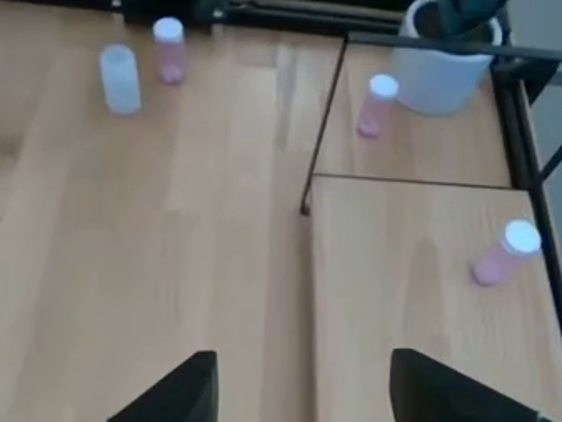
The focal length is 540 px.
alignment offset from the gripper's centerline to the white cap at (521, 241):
right: 18cm and down: 5cm
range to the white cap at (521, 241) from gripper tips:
33cm
